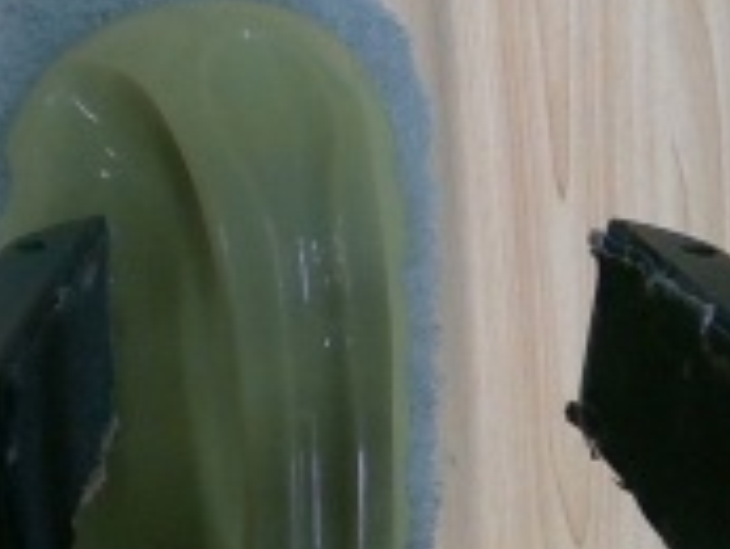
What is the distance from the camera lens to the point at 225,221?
3.51 inches

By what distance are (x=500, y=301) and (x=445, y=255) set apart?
0.02 meters

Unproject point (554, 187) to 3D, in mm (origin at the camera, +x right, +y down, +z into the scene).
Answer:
(48, -22, 241)

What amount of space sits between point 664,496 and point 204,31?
0.212 ft

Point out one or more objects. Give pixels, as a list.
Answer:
- scrubber (229, 356)

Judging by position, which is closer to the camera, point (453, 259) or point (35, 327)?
point (35, 327)

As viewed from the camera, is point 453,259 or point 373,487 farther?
point 453,259

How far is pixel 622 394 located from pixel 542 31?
0.15 meters

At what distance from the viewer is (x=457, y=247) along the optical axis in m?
0.23

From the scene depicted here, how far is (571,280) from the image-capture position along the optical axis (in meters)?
0.25

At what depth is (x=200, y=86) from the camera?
9.1 centimetres

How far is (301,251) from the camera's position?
9.2 centimetres

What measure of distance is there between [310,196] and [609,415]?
0.04 m

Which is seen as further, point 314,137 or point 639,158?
point 639,158

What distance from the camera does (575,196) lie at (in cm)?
24.7

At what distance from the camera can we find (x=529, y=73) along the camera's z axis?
0.756 ft

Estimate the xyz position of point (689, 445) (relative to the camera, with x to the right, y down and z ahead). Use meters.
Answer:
(0.029, 0.015, 0.086)

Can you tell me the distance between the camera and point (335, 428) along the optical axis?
9.3cm
